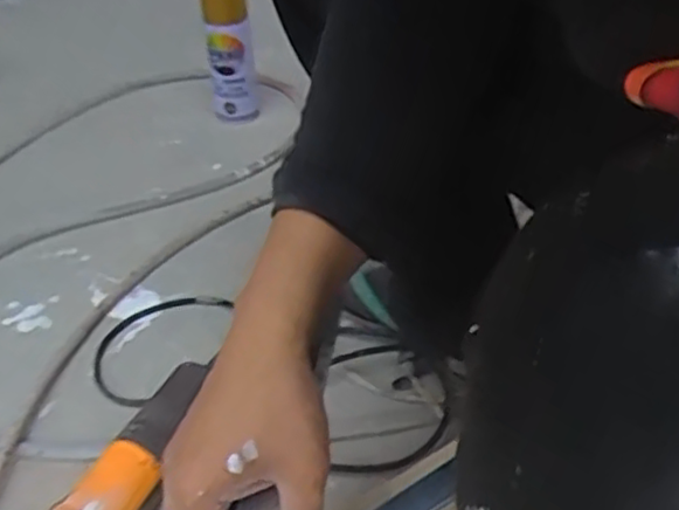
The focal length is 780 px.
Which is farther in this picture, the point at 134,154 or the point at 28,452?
the point at 134,154

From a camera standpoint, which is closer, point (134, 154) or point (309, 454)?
point (309, 454)

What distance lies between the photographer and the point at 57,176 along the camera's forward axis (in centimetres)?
112.8

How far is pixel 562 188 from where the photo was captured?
479 mm

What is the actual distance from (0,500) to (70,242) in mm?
355

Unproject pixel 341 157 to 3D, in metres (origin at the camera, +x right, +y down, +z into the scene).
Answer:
(0.001, -0.056, 0.457)

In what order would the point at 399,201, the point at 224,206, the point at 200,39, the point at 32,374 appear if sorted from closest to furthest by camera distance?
the point at 399,201
the point at 32,374
the point at 224,206
the point at 200,39

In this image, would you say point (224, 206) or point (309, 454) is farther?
point (224, 206)

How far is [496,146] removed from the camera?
0.48m

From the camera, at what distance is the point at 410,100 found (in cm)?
47.1

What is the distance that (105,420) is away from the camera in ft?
2.52

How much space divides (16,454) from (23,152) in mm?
526

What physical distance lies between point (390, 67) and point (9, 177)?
2.458 ft

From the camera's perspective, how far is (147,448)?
0.65 metres

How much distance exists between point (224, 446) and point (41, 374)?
0.47 meters

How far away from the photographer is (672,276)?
13.1 cm

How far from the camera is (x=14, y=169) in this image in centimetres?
106.2

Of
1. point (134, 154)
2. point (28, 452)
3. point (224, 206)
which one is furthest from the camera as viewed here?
point (134, 154)

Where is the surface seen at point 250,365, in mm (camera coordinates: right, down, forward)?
(-47, 58, 411)

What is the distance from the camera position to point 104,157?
122.8 cm

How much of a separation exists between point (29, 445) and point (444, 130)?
488 mm

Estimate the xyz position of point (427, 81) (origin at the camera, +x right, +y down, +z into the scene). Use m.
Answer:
(0.053, -0.104, 0.473)

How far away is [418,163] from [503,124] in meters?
0.06
